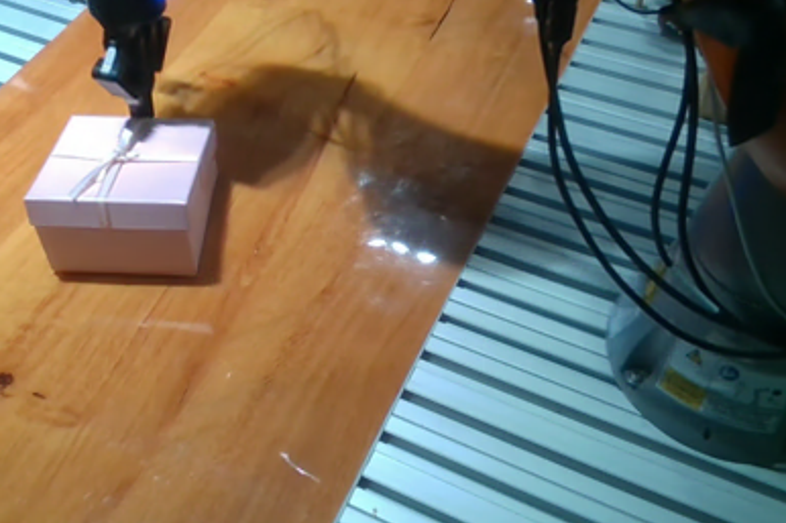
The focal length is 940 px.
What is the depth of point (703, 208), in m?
0.699
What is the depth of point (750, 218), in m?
0.672
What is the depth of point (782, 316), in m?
0.659
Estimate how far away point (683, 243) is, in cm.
71.1
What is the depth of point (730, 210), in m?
0.682
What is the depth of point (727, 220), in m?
0.681
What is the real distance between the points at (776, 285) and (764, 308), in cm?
1.9
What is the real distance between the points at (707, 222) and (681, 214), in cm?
3.2
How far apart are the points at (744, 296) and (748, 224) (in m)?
0.051
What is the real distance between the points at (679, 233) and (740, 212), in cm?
5.3
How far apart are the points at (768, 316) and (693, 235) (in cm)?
7.8
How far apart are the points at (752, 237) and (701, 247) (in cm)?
3.7
